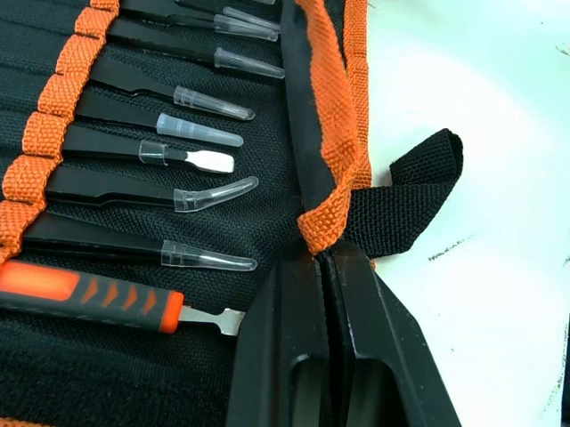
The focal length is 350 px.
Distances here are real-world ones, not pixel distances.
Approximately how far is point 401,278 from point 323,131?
4.8cm

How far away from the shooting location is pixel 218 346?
3.24 inches

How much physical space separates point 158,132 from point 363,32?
0.281 ft

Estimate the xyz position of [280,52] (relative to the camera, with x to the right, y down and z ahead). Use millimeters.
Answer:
(-2, -59, 127)

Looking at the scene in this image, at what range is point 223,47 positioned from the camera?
0.126 meters

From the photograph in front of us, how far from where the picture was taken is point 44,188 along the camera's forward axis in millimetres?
87

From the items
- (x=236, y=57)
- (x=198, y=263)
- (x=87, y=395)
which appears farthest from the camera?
(x=236, y=57)

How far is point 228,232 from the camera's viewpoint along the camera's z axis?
9.6 cm

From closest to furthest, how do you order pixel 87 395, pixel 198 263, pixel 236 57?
1. pixel 87 395
2. pixel 198 263
3. pixel 236 57

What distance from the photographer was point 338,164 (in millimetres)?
92

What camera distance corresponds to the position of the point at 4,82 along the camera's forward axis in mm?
101

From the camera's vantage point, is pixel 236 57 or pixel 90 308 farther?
pixel 236 57

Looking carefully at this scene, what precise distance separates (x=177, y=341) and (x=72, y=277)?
2.8cm

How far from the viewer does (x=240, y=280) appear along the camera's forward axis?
0.091 m

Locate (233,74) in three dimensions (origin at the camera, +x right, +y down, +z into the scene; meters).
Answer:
(-0.018, -0.048, 0.121)

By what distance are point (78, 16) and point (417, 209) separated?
127 millimetres

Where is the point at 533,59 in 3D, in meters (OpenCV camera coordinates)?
(0.112, -0.069, 0.155)

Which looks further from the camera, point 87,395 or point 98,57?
point 98,57

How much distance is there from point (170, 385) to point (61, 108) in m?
0.082

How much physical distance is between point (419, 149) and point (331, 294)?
6.8 cm

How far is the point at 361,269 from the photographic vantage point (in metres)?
0.077

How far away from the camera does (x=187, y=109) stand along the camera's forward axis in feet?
0.364

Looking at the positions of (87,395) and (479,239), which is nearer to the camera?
(87,395)
